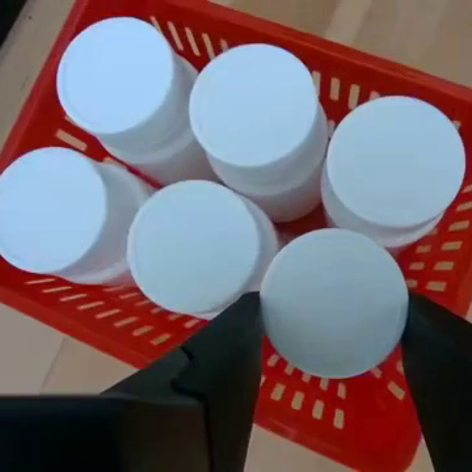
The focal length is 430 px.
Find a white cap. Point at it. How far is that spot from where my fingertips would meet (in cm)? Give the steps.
Where the fingertips would meet: pixel (334, 315), depth ≈ 11.0 cm
White cap: pixel (333, 295), depth ≈ 9.7 cm
Forward = object depth − fingertip depth = 9.7 − 11.0 = -1.3 cm
Right of the fingertips ≈ -0.1 cm
Down from the fingertips ≈ -0.6 cm
Distance = √(forward² + right² + down²) = √((-1.3)² + (-0.1)² + (-0.6)²) = 1.4 cm
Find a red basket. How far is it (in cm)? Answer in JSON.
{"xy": [348, 417], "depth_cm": 11.8}
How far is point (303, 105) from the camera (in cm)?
10.6
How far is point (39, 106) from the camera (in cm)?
13.3
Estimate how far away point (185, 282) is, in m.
0.102
